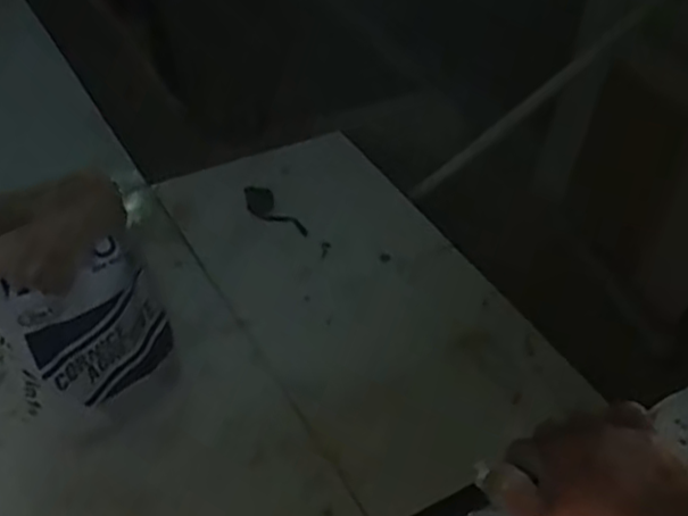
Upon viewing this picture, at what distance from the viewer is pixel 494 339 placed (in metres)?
1.753

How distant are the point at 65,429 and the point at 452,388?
2.527ft

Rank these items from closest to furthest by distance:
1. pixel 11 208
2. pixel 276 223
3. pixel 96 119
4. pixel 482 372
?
pixel 11 208 < pixel 482 372 < pixel 276 223 < pixel 96 119

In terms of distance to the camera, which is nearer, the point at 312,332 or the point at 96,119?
the point at 312,332

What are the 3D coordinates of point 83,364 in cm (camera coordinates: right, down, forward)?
(-42.0, 17.2, 136.3)

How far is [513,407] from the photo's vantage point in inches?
66.47

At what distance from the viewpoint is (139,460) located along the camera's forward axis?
139.9 cm

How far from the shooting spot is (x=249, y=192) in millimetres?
2015

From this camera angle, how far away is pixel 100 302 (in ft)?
4.279

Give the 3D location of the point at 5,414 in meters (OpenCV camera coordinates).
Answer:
(-0.597, 0.276, 1.490)

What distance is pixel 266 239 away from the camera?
1.972 metres

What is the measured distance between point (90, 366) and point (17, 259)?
23.6 centimetres

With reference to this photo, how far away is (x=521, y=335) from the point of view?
1753mm

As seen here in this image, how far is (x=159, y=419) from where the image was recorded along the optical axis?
1.444m

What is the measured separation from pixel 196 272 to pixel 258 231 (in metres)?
0.197

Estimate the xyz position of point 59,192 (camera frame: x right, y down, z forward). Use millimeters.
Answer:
(-445, -102, 1325)

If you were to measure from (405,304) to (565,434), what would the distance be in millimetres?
1376

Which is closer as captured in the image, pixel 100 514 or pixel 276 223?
pixel 100 514

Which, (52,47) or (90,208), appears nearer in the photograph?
(90,208)

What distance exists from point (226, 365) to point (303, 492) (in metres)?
0.286

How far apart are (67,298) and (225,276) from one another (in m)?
0.688

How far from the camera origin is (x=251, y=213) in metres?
2.016

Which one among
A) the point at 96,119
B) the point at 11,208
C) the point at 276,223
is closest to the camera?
the point at 11,208
